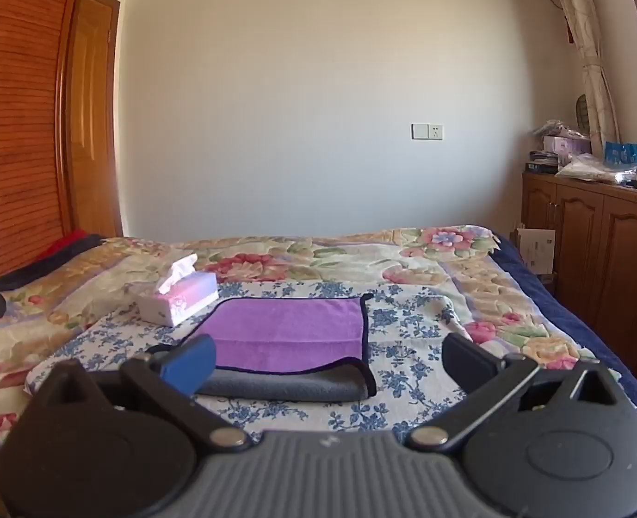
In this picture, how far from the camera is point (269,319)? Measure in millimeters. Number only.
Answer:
541
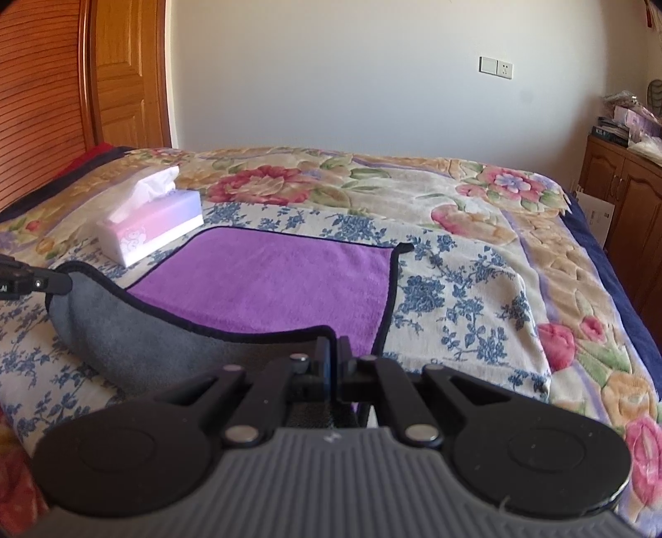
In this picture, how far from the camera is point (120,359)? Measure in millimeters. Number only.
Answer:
154
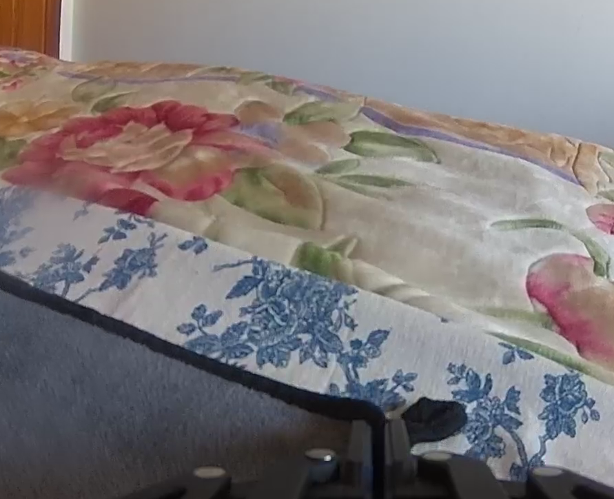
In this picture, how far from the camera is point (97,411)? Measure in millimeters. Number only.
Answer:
153
